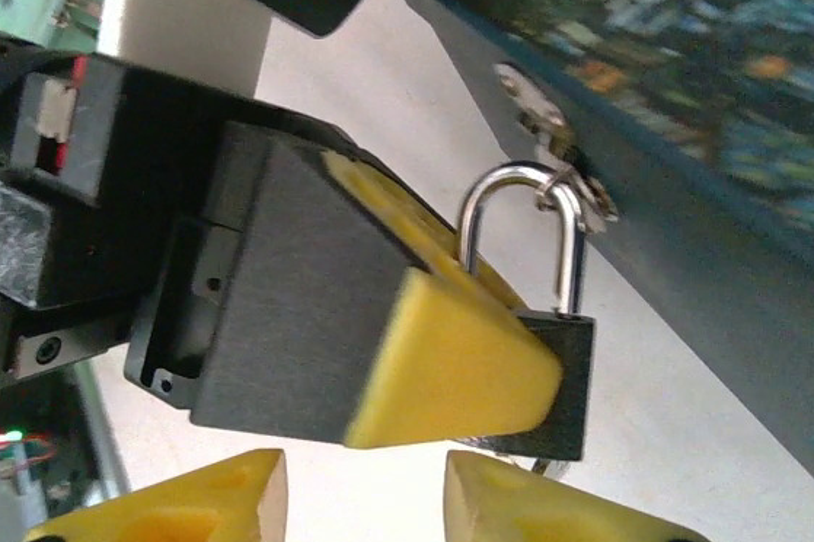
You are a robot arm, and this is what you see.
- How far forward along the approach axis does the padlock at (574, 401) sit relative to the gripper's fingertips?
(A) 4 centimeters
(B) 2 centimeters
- B
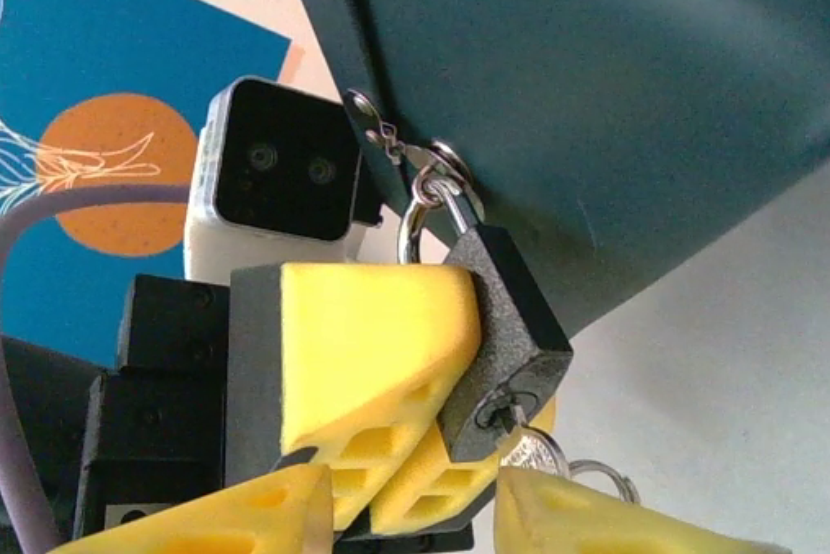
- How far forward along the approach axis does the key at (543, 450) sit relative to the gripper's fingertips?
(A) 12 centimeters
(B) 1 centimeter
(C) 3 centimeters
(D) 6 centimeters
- C
